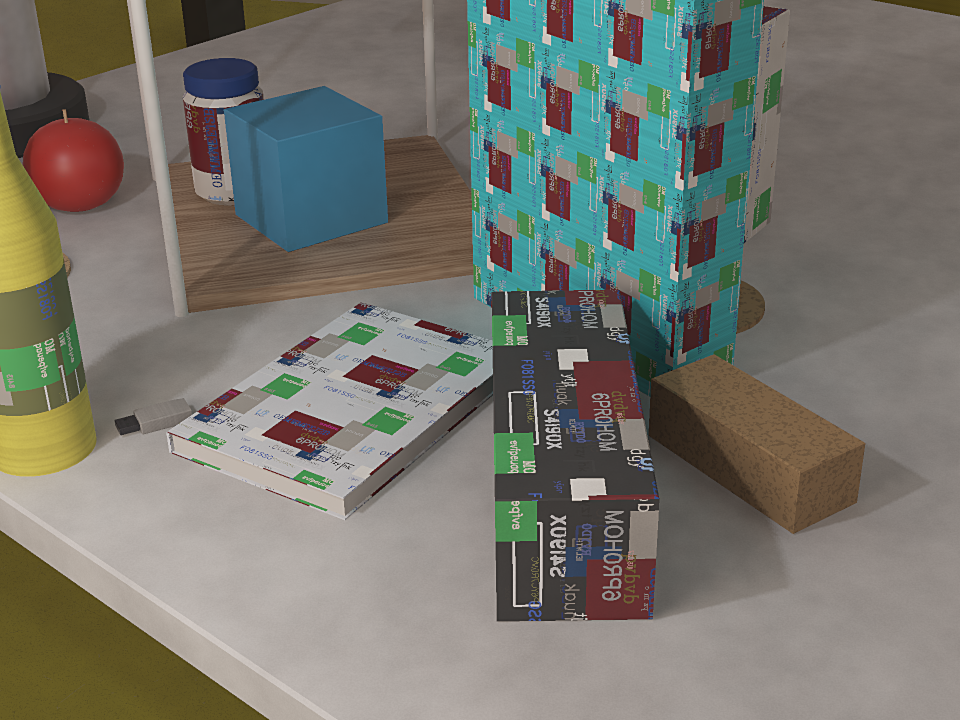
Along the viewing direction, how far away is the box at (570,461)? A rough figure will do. Depth: 659 millimeters.
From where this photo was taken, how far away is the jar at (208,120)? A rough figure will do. Approximately 1038 millimeters.
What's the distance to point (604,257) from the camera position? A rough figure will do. Point (604,257) sits about 835 millimeters away.
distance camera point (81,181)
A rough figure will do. Depth: 1063 millimeters.
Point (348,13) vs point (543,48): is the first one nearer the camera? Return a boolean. false
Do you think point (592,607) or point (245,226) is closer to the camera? Point (592,607), I think.
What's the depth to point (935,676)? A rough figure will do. Its depth is about 632 millimeters.
